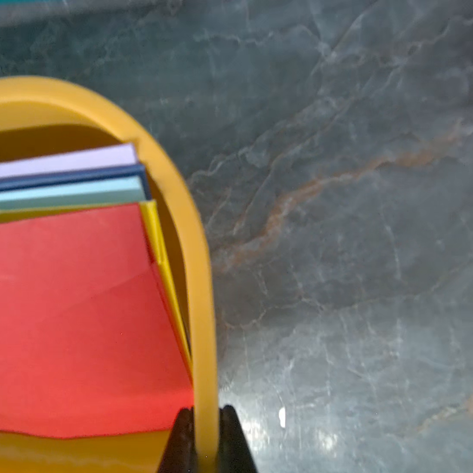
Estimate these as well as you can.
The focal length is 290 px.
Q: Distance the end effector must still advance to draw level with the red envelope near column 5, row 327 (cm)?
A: Approx. 1.5 cm
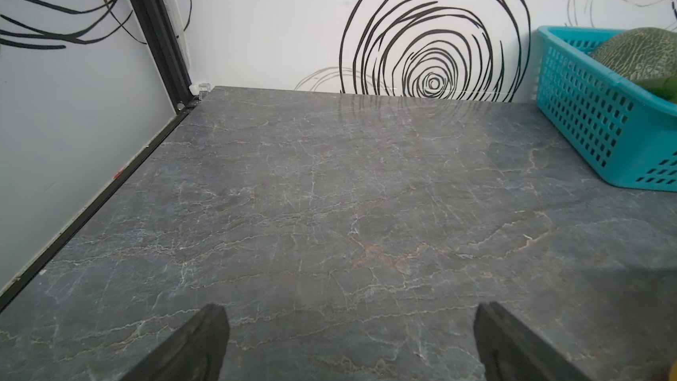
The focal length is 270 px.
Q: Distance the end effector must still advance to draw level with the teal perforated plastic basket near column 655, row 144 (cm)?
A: Approx. 16.9 cm
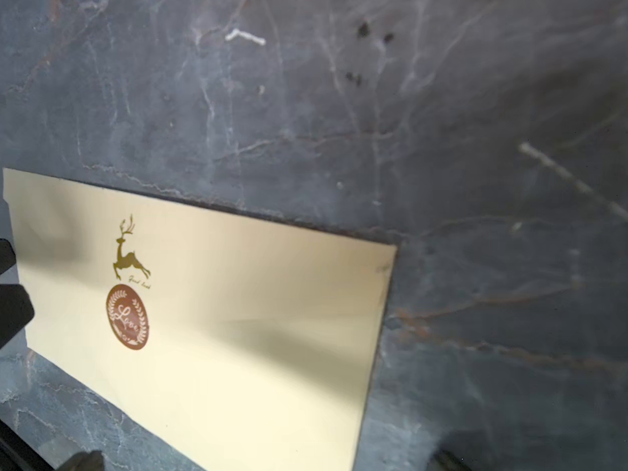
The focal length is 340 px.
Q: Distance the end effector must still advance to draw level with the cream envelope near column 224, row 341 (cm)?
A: Approx. 4.4 cm
